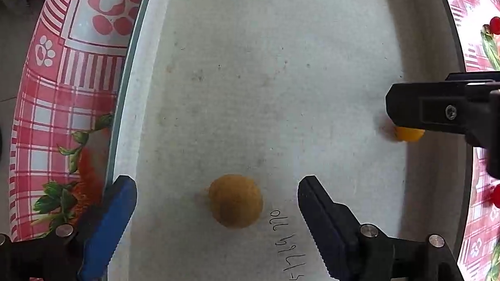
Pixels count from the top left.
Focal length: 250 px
Q: To shift a digital zoom from framing the orange fruit near column 403, row 133 to framing the pale round fruit near column 235, row 196, which horizontal direction must the view pan in the image, right or left?
A: Left.
Q: If this photo were flipped upside down, would the orange fruit near column 403, row 133 appear below the pale round fruit near column 235, row 196?
A: Yes.
Q: Scanning the photo from top to bottom, which of the orange fruit near column 403, row 133 or the pale round fruit near column 235, row 196 would you reach first?
A: The orange fruit.
